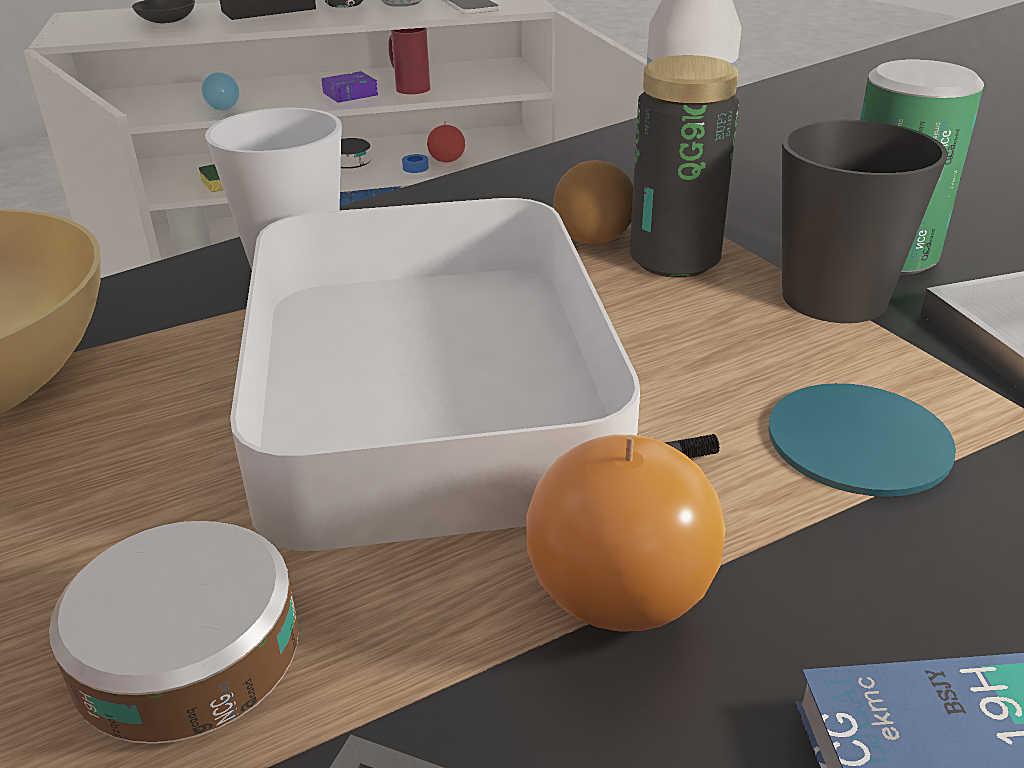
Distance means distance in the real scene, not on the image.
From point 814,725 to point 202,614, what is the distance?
22.0cm

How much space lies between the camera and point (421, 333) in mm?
569

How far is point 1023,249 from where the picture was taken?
2.154 feet

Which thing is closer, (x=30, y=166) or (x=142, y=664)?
(x=142, y=664)

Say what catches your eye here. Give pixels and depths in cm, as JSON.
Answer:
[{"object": "ball", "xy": [594, 202], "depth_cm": 63.4}, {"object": "bin", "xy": [418, 368], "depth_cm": 53.8}]

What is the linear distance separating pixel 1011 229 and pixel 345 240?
18.30 inches

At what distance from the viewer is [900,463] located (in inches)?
18.09

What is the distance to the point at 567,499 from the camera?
0.352 meters

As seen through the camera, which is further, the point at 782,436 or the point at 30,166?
the point at 30,166

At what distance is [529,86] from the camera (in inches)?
73.01

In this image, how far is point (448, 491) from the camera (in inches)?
16.34

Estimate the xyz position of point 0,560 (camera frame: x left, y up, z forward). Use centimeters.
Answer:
(22.3, -7.7, 42.0)

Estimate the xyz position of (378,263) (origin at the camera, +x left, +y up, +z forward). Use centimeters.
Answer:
(8.6, 7.7, 61.9)

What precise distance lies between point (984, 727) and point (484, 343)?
1.065 ft

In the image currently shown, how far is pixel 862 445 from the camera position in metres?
0.472

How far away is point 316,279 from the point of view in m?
0.618

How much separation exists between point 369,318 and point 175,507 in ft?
0.598

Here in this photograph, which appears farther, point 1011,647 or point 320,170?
point 320,170
